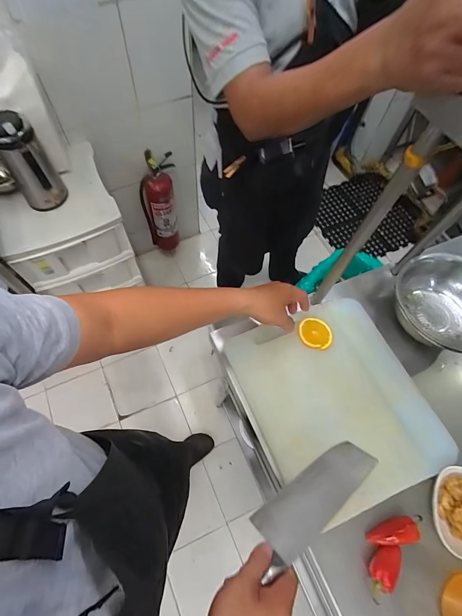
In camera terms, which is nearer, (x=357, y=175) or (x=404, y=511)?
(x=404, y=511)

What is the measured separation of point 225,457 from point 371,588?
904mm

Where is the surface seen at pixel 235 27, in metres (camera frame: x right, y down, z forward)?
(0.001, -0.465, 0.539)

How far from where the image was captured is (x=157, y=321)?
1.448 feet

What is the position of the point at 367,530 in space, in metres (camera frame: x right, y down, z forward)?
(0.249, 0.412, 0.528)

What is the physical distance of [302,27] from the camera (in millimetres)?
603

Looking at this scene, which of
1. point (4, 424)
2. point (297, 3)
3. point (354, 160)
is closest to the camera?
point (4, 424)

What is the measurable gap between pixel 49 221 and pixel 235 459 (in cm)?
125.4

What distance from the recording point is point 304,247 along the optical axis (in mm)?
1928

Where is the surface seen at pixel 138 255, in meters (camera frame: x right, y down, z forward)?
(-0.580, -0.311, 1.788)

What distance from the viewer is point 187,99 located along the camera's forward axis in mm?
1257

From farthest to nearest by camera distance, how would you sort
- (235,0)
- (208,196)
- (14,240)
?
(14,240) > (208,196) > (235,0)

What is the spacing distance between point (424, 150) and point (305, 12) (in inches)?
15.39

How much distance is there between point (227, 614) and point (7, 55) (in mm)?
1389

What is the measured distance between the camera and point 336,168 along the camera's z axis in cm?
220.6

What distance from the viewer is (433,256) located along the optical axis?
0.718 meters

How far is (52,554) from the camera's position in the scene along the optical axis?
19.7 cm

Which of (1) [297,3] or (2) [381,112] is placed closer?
(1) [297,3]

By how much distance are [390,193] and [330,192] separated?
1.854 m

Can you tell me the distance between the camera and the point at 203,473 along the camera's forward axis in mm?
1292

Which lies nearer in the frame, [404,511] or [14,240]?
[404,511]

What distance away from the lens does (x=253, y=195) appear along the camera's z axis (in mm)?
935

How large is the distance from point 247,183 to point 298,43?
1.021 feet
